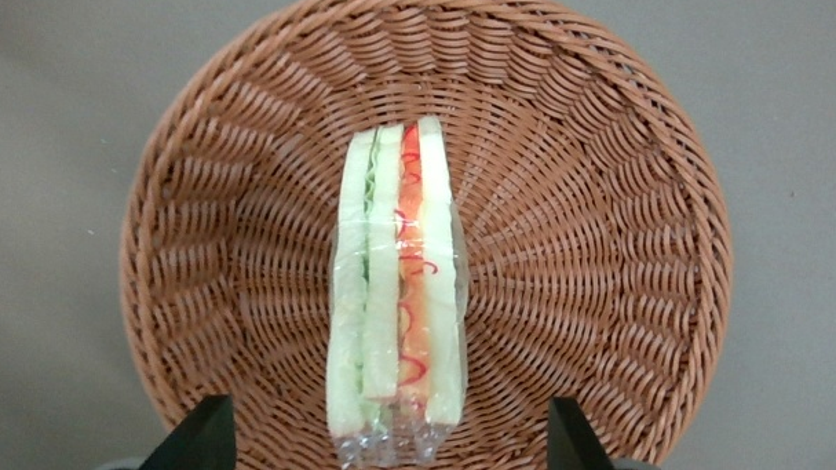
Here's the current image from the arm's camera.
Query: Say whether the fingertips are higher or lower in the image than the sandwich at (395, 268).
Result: lower
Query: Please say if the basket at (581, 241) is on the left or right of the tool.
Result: right
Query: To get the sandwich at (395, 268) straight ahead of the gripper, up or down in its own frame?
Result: up
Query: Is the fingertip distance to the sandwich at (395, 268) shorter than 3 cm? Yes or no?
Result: no
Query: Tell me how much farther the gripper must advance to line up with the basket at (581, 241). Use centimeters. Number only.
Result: 13.2
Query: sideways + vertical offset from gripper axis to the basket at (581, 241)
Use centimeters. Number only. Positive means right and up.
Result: (9.3, 2.7)
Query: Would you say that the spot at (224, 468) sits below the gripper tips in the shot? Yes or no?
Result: yes
